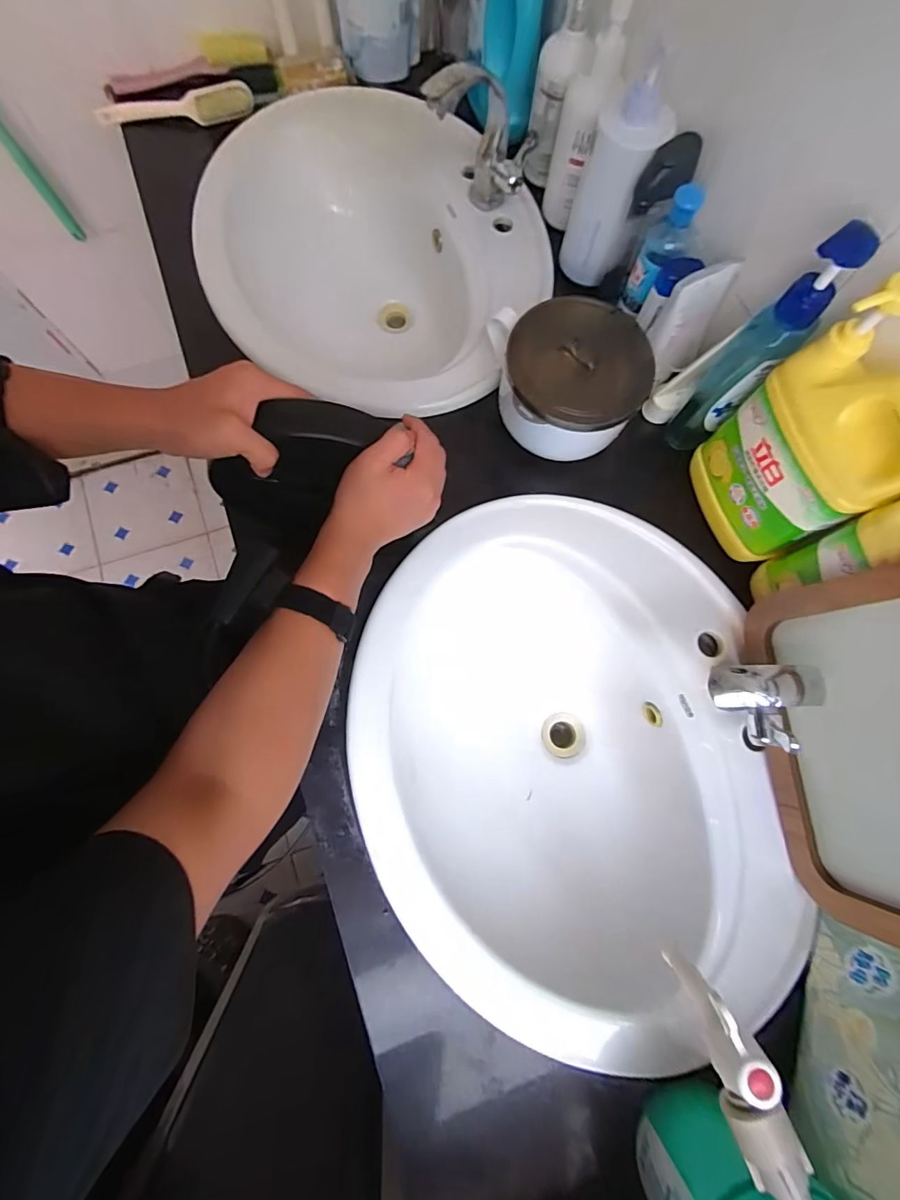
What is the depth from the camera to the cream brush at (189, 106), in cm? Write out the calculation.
Edges: (102, 124), (253, 93)
Actual size across the line of sight ≈ 22.0 cm
Apparent size = √((253 - 102)² + (124 - 93)²) = 154 px
Focal length ≈ 470 px
Depth = focal length × actual size / apparent size = 470 × 22.0 / 154 = 67.1 cm
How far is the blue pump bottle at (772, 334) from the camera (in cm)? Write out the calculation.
Edges: (874, 229), (668, 443)
Actual size across the line of sight ≈ 29.1 cm
Apparent size = √((874 - 668)² + (443 - 229)²) = 297 px
Depth = focal length × actual size / apparent size = 470 × 29.1 / 297 = 46.1 cm
